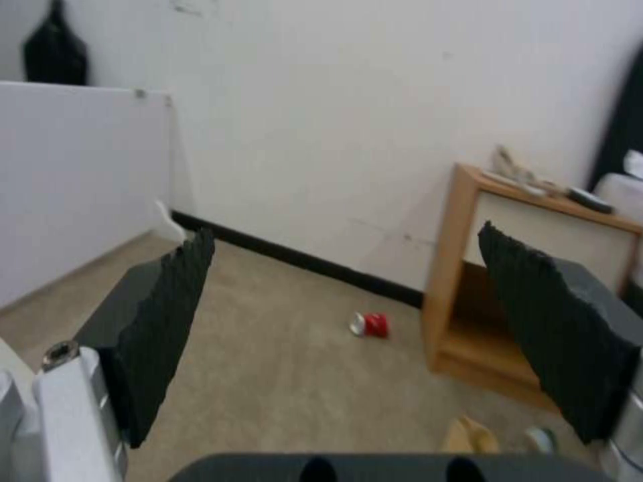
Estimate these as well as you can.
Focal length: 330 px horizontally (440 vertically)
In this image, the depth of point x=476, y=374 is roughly 94 centimeters.
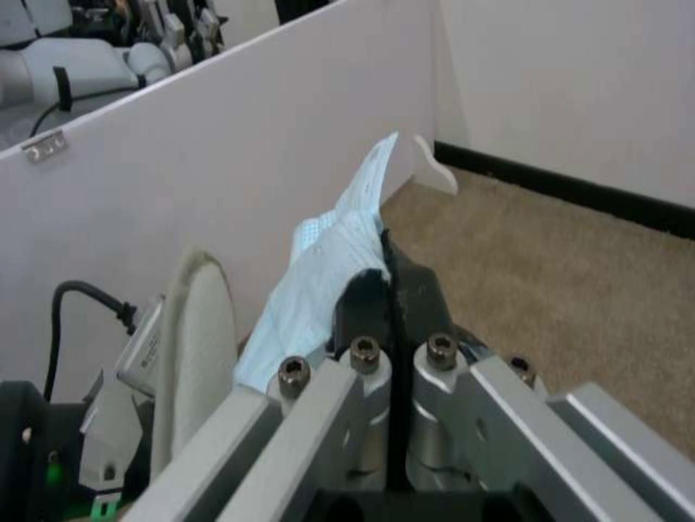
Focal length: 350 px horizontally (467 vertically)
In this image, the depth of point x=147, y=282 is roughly 57 centimeters.
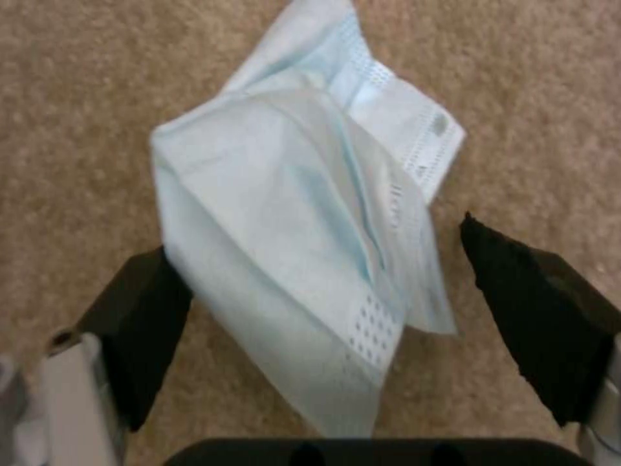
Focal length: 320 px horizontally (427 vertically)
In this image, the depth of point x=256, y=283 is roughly 9 centimeters.
